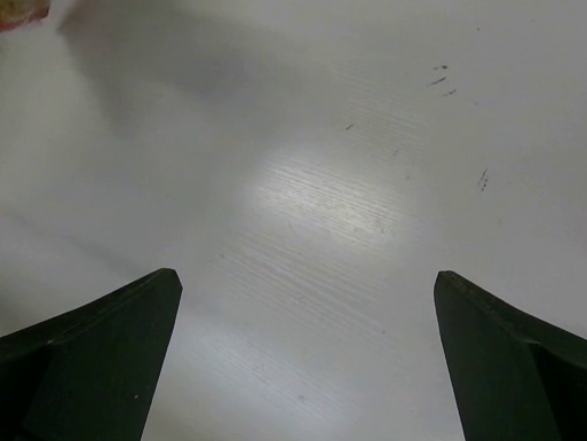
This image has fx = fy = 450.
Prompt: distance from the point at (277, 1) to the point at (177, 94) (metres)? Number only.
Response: 0.132

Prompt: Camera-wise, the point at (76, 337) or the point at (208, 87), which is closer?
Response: point at (76, 337)

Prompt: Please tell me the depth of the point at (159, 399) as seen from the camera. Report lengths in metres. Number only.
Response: 0.424

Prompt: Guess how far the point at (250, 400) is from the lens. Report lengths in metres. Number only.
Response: 0.388

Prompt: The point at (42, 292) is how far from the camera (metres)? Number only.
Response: 0.499

